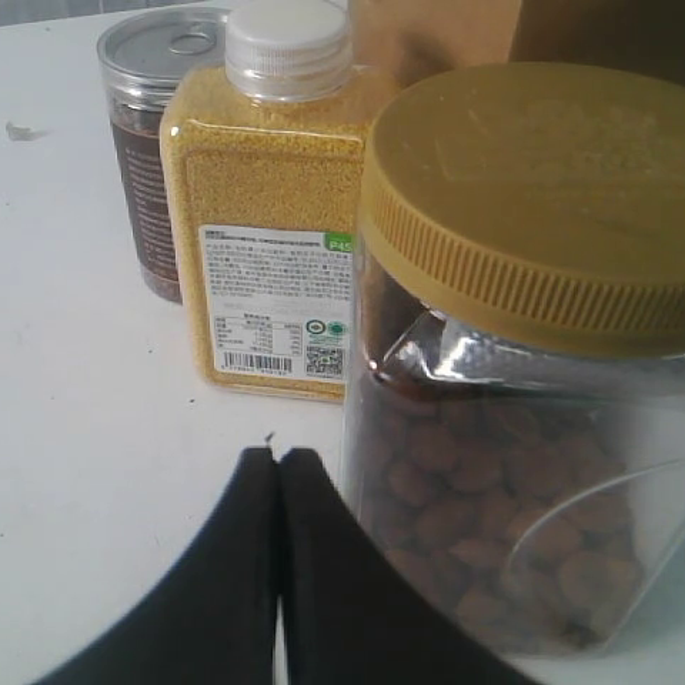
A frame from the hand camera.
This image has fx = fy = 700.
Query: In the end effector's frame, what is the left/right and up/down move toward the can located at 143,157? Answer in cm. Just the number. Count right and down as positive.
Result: [-5.6, -2.8]
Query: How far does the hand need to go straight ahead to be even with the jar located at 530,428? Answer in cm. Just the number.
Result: 3.4
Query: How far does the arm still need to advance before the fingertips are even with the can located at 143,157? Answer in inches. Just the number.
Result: 7.9
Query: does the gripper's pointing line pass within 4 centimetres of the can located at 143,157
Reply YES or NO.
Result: NO
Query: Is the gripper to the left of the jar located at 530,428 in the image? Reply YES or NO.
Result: YES
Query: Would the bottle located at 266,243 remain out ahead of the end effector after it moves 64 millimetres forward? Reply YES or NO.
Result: YES
